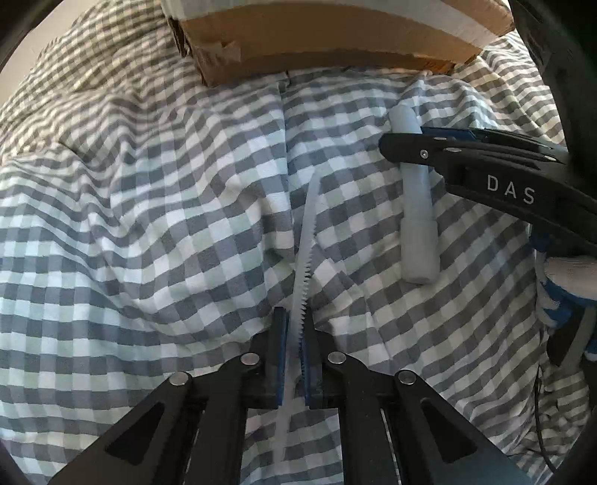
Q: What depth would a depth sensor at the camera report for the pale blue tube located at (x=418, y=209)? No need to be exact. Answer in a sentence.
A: The depth at the pale blue tube located at (x=418, y=209) is 12cm.
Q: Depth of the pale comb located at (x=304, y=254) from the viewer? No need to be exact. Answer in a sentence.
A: The camera is separated from the pale comb located at (x=304, y=254) by 11cm.
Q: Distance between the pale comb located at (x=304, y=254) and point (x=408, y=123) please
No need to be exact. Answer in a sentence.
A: Measured point to point, the pale comb located at (x=304, y=254) and point (x=408, y=123) are 11cm apart.
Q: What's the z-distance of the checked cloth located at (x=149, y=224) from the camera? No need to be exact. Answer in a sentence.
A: The z-distance from the camera to the checked cloth located at (x=149, y=224) is 11cm.
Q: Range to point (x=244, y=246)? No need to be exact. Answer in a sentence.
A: Point (x=244, y=246) appears at a camera distance of 11cm.
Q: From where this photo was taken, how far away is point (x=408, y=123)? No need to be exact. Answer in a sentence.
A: Point (x=408, y=123) appears at a camera distance of 12cm.
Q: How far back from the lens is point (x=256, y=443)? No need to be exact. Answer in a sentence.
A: Point (x=256, y=443) sits 9cm from the camera.
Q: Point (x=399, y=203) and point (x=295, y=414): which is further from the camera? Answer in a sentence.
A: Looking at point (x=399, y=203) and point (x=295, y=414), the one further back is point (x=399, y=203).
